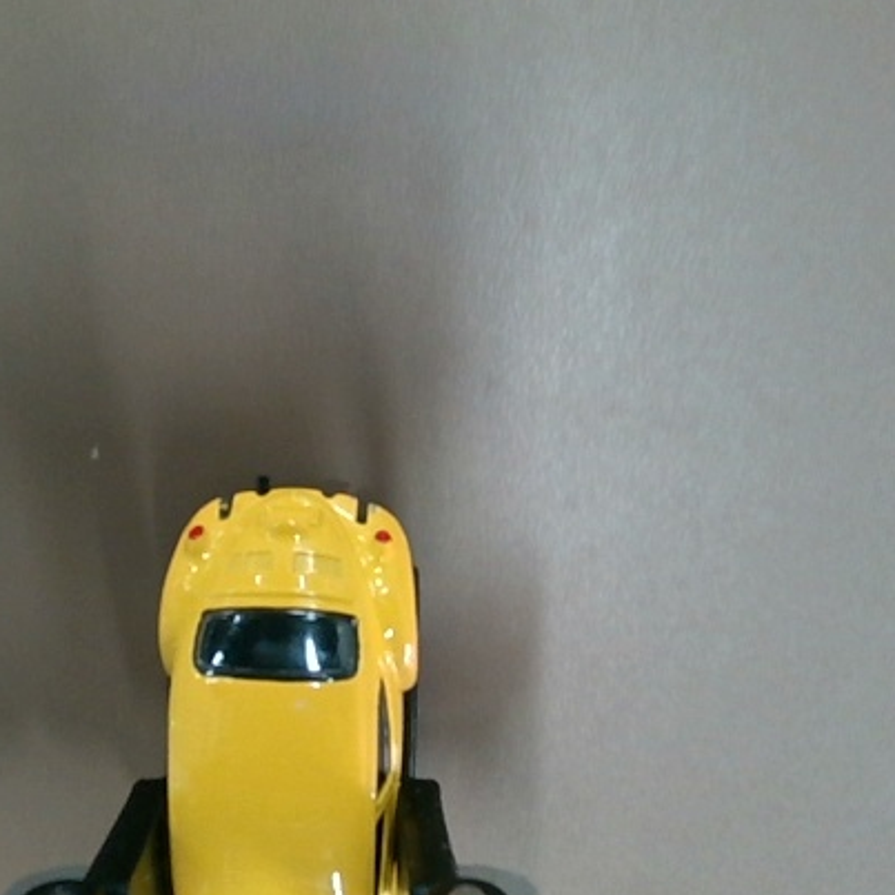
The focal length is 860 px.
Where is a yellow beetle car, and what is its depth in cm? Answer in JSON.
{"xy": [289, 640], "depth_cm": 13.7}
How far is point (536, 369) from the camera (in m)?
0.154
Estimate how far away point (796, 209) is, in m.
0.146
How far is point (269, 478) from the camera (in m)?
0.159
